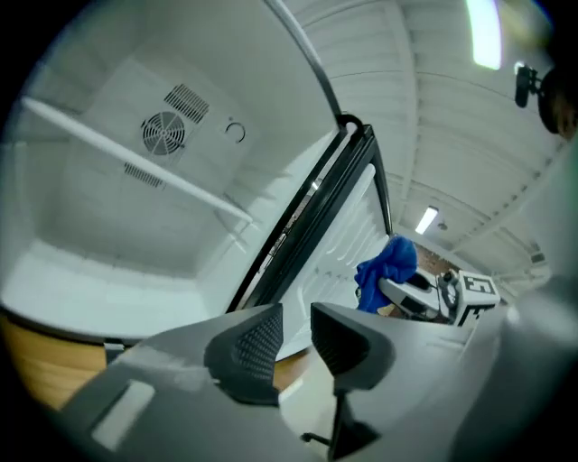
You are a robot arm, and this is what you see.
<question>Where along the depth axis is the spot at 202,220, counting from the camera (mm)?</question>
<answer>That's 301 mm.</answer>
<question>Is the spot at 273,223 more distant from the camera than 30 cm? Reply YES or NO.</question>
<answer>NO</answer>
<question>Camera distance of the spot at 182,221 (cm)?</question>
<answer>I'd say 26.9 cm.</answer>
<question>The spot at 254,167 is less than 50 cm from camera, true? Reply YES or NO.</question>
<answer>YES</answer>
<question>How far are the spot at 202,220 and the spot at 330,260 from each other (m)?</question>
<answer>Roughly 0.312 m in a straight line.</answer>
